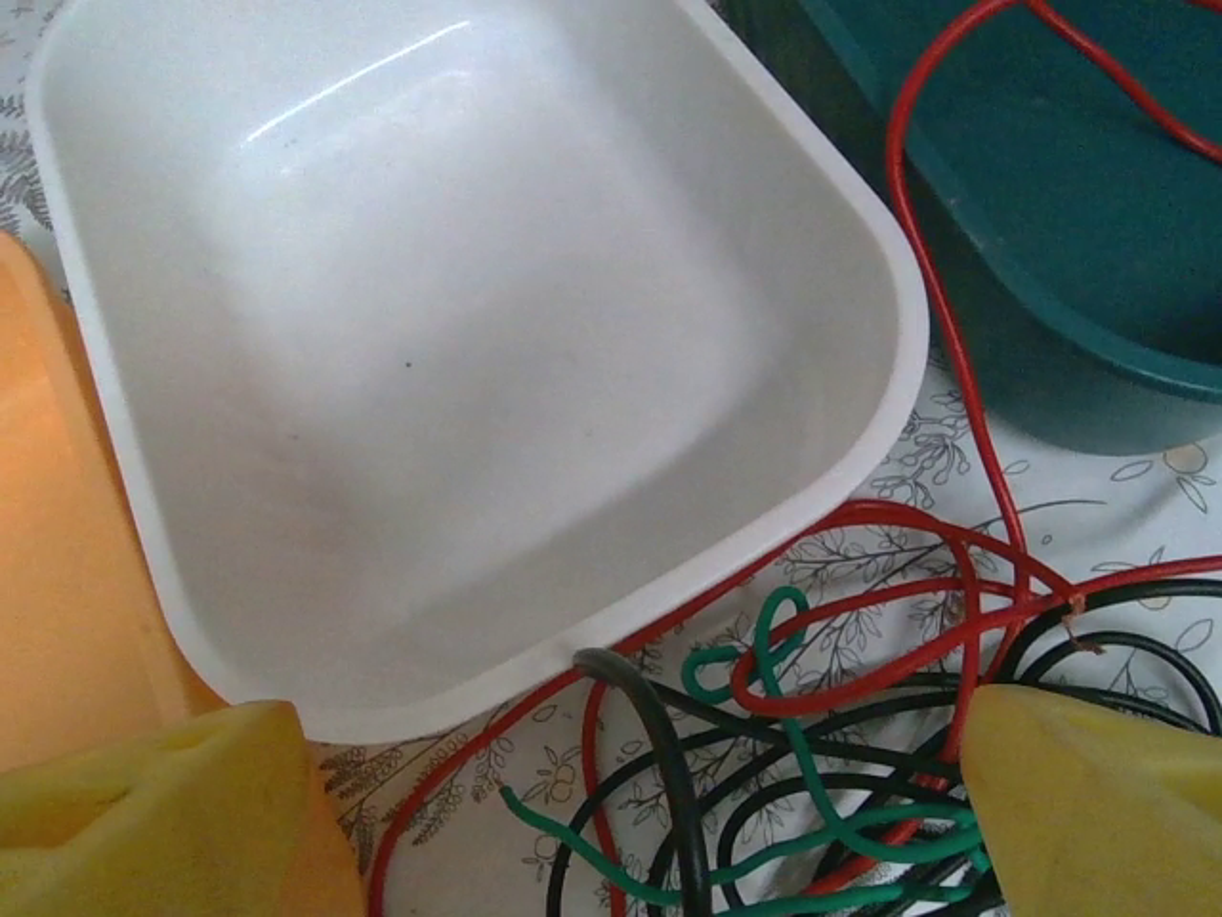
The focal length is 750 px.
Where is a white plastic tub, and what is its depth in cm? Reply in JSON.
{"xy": [499, 316], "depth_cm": 22.8}
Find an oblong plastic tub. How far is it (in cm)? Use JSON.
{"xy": [1066, 218], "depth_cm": 21.1}
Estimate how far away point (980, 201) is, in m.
0.216
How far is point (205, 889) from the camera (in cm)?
7.3
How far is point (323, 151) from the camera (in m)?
0.261
